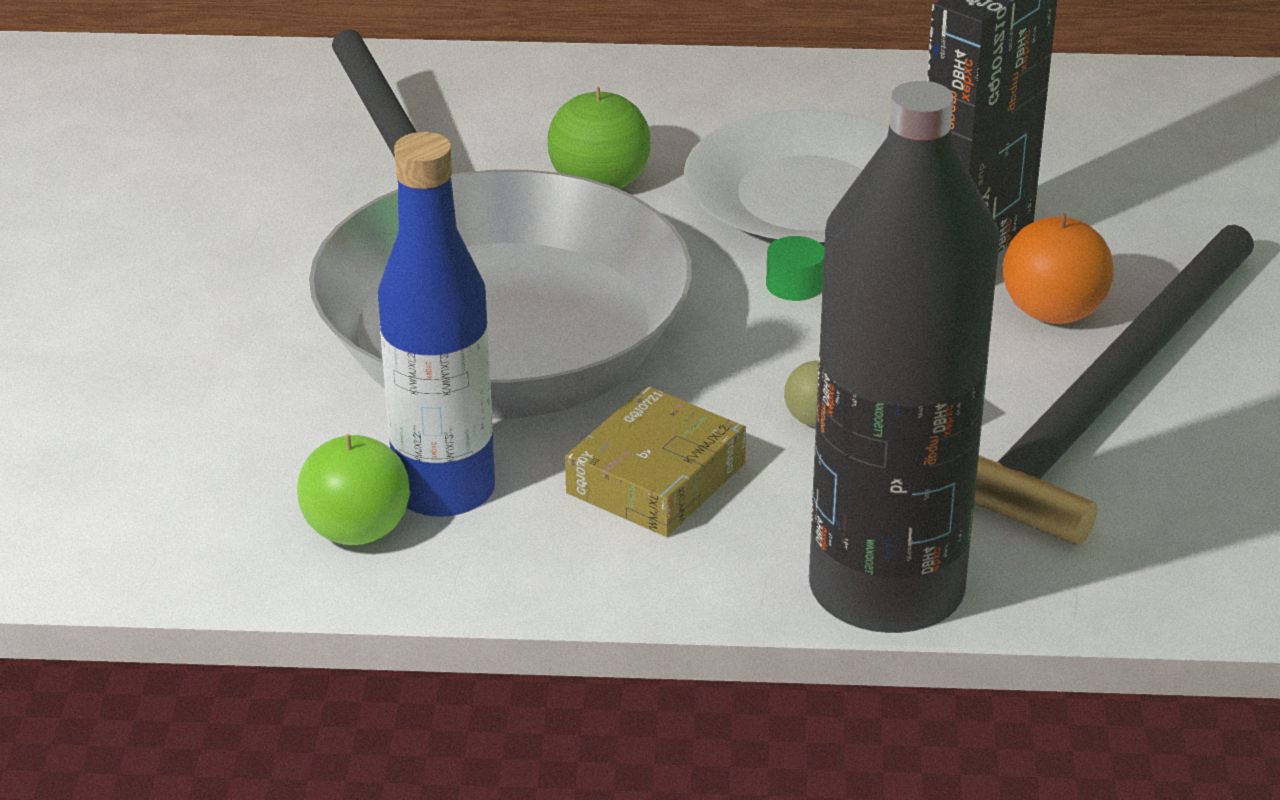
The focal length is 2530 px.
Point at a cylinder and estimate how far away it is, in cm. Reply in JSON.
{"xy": [795, 268], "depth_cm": 162.3}
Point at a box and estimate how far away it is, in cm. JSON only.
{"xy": [996, 96], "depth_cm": 159.2}
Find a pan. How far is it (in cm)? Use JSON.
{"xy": [535, 260], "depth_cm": 167.0}
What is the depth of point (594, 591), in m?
1.411
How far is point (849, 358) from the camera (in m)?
1.287
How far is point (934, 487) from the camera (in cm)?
132.5
